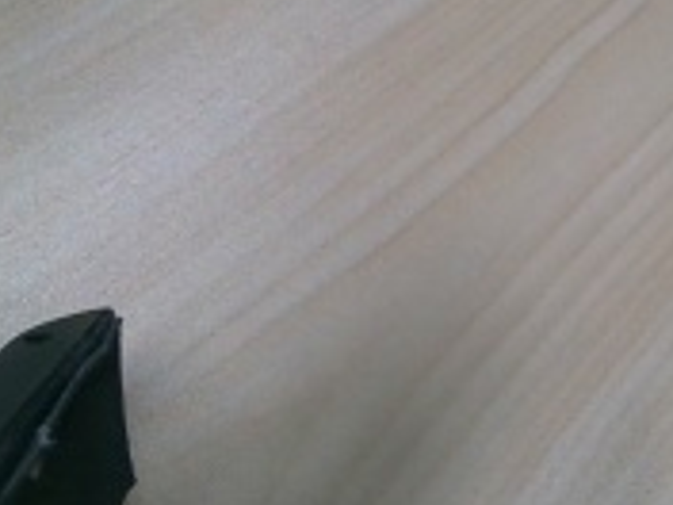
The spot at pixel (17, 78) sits 12.5 centimetres from the camera.
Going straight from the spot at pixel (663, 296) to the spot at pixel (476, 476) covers 5.1 centimetres.
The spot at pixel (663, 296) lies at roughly 14.8 centimetres from the camera.
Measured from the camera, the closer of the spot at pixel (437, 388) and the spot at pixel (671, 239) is the spot at pixel (437, 388).
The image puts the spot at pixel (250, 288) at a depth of 12.5 centimetres.
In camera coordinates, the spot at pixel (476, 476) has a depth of 12.5 centimetres.
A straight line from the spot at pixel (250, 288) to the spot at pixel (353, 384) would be 2.1 centimetres long.
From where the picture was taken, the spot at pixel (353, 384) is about 12.5 centimetres away.
